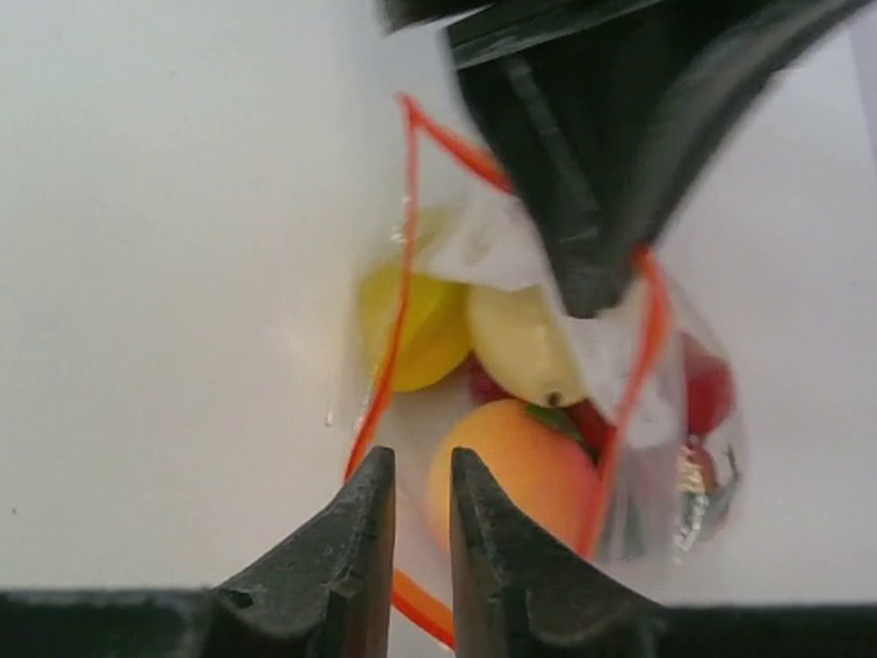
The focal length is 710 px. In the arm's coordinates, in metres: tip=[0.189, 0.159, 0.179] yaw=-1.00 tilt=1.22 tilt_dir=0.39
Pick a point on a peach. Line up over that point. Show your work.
Peach: at (546, 474)
Spot straight below the gripper: (239, 526)
Error right in the picture ~ 0.100 m
Error up in the picture ~ 0.018 m
Picture right, in the arm's axes = (cos(yaw), sin(yaw)) = (cos(-1.00), sin(-1.00)) = (0.540, -0.841)
Picture up, in the arm's axes = (-sin(yaw), cos(yaw)) = (0.841, 0.540)
Move = error right * picture right + error up * picture up = 0.100 * (0.540, -0.841) + 0.018 * (0.841, 0.540) = (0.069, -0.074) m
Target = tip + move = (0.189, 0.159) + (0.069, -0.074) = (0.258, 0.085) m
Length of the move = sqrt(0.069**2 + (-0.074)**2) = 0.101 m
Lined up before the move (within 0.02 m)? 0.101 >= 0.02, so no
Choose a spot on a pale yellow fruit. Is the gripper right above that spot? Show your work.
Pale yellow fruit: at (519, 339)
Spot straight below the gripper: (239, 526)
Error right in the picture ~ 0.080 m
Error up in the picture ~ 0.065 m
Picture right, in the arm's axes = (cos(yaw), sin(yaw)) = (cos(-1.00), sin(-1.00)) = (0.540, -0.841)
Picture up, in the arm's axes = (-sin(yaw), cos(yaw)) = (0.841, 0.540)
Move = error right * picture right + error up * picture up = 0.080 * (0.540, -0.841) + 0.065 * (0.841, 0.540) = (0.098, -0.032) m
Target = tip + move = (0.189, 0.159) + (0.098, -0.032) = (0.287, 0.127) m
Length of the move = sqrt(0.098**2 + (-0.032)**2) = 0.103 m
Lined up (within 0.02 m)? 0.103 >= 0.02, so no
